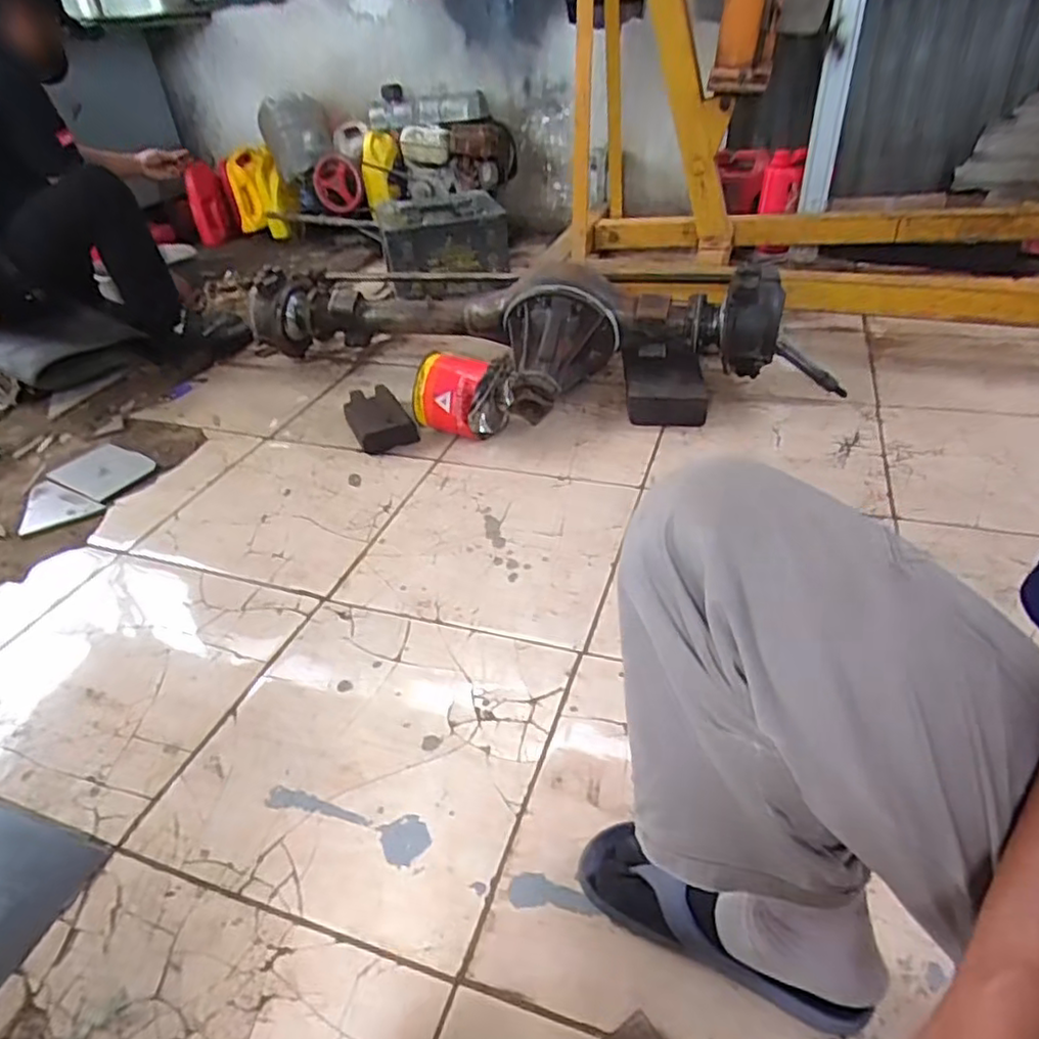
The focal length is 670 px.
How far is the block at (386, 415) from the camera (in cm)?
146.4
